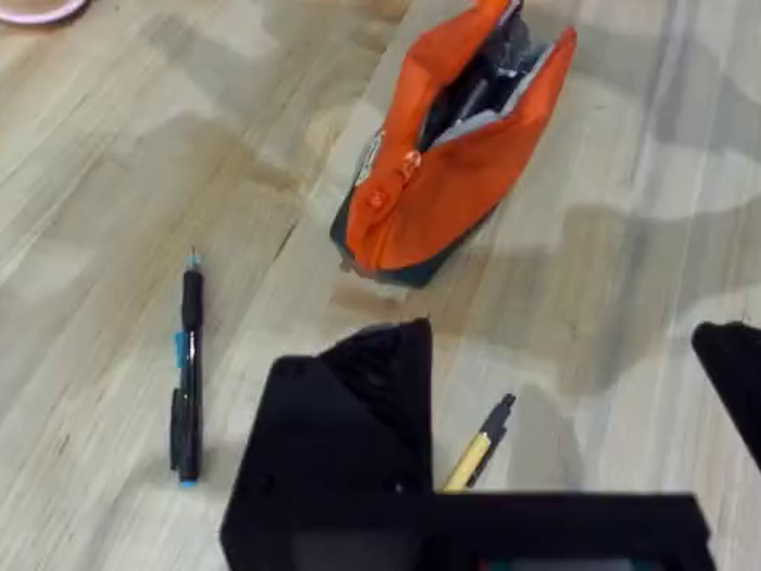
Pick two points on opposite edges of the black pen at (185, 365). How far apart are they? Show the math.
Real size ≈ 13.2 cm
Endpoints: (184, 486), (187, 267)
Size in pixels = √((187 − 184)² + (486 − 267)²) = 219 px
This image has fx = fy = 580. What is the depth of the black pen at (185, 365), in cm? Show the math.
Depth = focal length × real size / size in pixels = 580 × 13.2 / 219 = 35.0 cm
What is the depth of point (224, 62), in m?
0.435
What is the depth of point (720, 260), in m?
0.457
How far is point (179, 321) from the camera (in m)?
0.362
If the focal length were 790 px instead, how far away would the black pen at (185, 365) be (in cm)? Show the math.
Depth = focal length × real size / size in pixels = 790 × 13.2 / 219 = 47.6 cm
